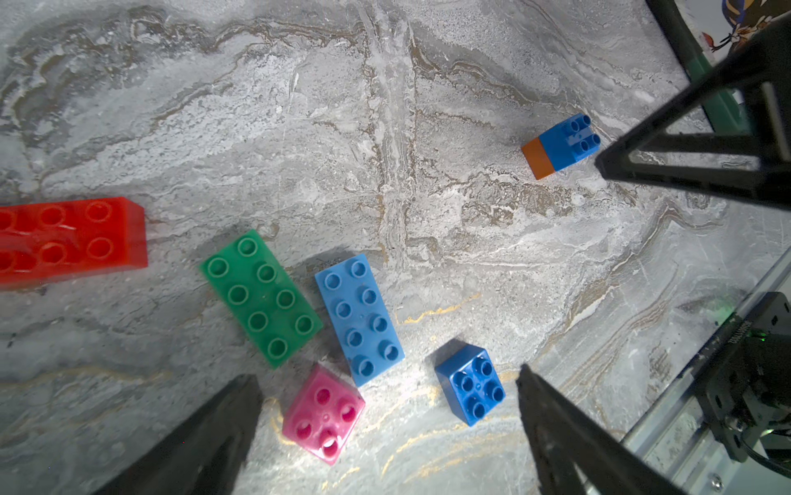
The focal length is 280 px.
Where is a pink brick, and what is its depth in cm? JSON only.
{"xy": [319, 420], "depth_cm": 14.3}
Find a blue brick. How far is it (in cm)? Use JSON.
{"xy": [347, 284], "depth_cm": 16.1}
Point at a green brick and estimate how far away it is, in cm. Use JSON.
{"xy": [245, 274], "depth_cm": 14.4}
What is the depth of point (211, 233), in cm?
16.0
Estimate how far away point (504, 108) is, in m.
0.25
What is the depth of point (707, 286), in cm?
29.3
